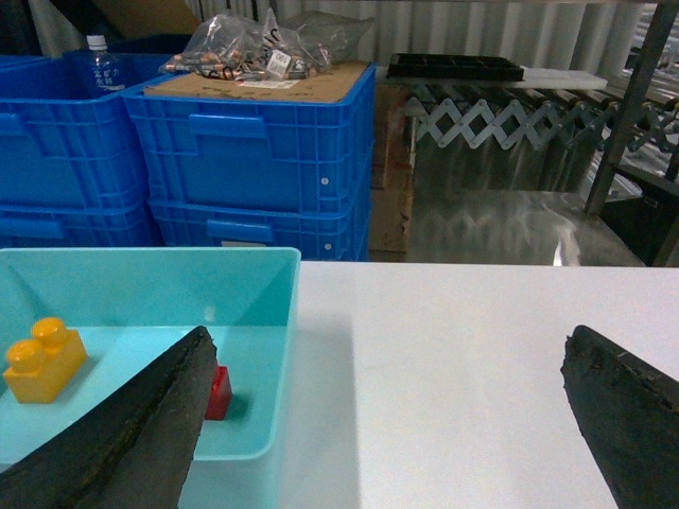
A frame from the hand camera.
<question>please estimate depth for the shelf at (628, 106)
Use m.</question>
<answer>The camera is 1.133 meters from the shelf at (628, 106).</answer>
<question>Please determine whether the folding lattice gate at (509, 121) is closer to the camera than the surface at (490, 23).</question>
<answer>Yes.</answer>
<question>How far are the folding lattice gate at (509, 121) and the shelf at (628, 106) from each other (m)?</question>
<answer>roughly 0.359 meters</answer>
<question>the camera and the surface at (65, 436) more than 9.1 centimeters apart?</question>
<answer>No.</answer>
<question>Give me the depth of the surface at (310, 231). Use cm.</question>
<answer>Close to 63.6 centimeters.</answer>
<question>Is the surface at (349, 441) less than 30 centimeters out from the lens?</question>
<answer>No.</answer>
